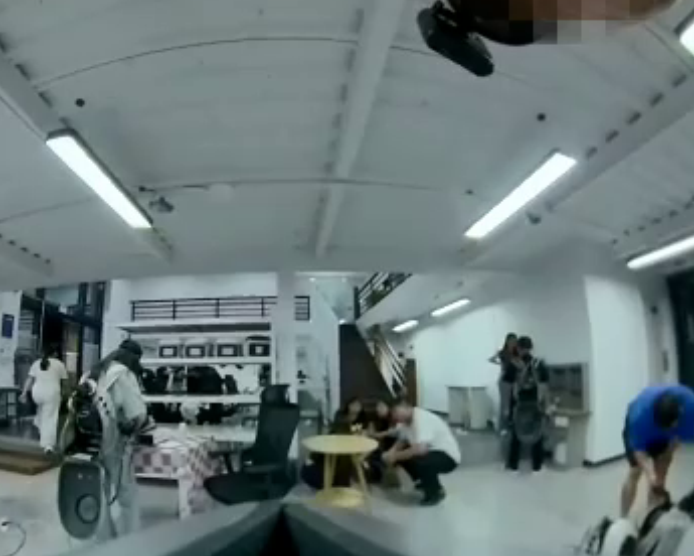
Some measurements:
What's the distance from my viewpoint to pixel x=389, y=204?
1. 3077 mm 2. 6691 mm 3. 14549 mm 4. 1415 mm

1.

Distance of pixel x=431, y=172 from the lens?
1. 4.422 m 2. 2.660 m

2.

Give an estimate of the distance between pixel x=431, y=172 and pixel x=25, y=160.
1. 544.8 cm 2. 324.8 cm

2.

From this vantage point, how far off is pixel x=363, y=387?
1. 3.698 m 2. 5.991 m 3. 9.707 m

2.

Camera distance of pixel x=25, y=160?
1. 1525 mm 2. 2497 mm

1.

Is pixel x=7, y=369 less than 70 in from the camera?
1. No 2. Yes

1.

